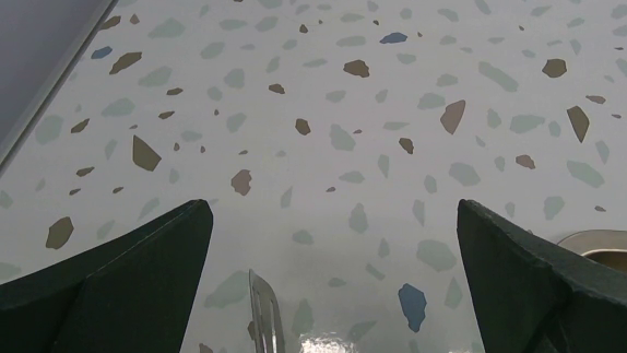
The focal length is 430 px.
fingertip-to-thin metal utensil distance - 0.086 meters
